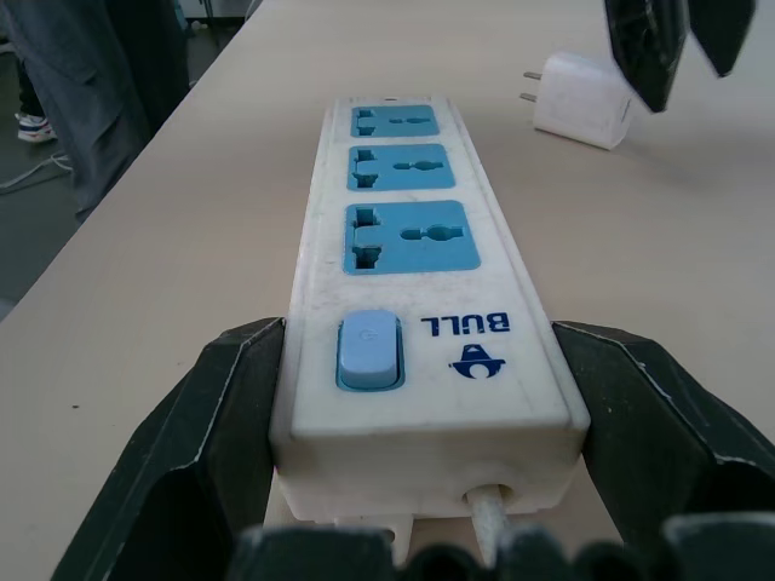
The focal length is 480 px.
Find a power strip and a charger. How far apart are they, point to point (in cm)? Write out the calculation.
Power strip: at (426, 390), depth ≈ 8.1 cm
Charger: at (583, 102), depth ≈ 23.5 cm
Offset in the image plane ≈ 14.4 cm
Depth offset = 23.5 - 8.1 = 15.4 cm
Total distance = √(offset in the image plane² + depth offset²) = √(14.4² + 15.4²) = 21.1 cm
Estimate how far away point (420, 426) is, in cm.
7.6
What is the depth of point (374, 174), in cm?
14.6
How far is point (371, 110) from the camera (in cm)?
19.2
